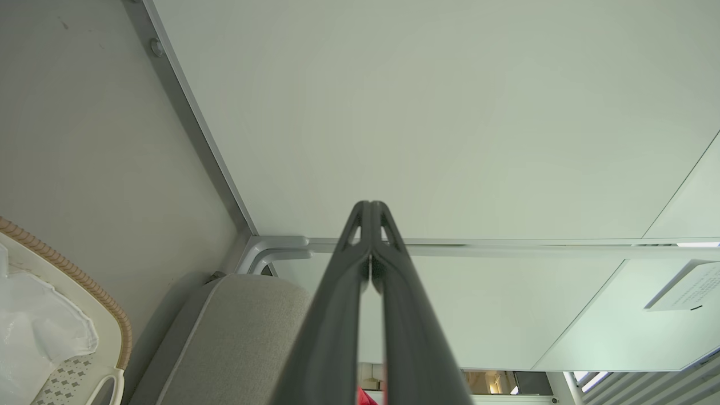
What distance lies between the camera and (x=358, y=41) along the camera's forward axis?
559 millimetres

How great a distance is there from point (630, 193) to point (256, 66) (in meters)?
0.98

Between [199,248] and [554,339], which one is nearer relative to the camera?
[199,248]

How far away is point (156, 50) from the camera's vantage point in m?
0.59

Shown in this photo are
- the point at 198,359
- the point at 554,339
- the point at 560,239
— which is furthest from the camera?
the point at 554,339

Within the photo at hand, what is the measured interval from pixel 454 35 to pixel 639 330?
52.67 inches

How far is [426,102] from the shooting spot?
61.6 cm

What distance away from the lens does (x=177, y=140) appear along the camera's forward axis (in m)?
0.72

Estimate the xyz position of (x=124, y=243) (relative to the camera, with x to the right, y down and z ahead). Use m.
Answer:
(-0.474, 0.082, 0.542)

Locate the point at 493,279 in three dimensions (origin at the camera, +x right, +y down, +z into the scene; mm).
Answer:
(453, 260, 920)

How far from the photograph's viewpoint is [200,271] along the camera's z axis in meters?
0.76

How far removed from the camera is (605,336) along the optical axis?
3.444ft

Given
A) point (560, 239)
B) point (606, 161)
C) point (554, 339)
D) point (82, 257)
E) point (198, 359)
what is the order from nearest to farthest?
point (82, 257), point (198, 359), point (606, 161), point (560, 239), point (554, 339)

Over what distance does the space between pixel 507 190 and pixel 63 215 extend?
92.9 centimetres

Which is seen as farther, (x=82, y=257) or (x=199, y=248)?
(x=199, y=248)

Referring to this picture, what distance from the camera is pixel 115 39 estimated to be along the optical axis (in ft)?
1.83

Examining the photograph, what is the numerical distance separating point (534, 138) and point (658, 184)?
0.39 meters

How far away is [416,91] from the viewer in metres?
0.60

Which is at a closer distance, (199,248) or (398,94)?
(398,94)

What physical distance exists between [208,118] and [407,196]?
21.12 inches

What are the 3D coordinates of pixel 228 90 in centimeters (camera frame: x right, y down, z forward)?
(-29.4, -25.1, 62.8)

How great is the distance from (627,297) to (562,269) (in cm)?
30.0

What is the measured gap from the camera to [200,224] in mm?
777
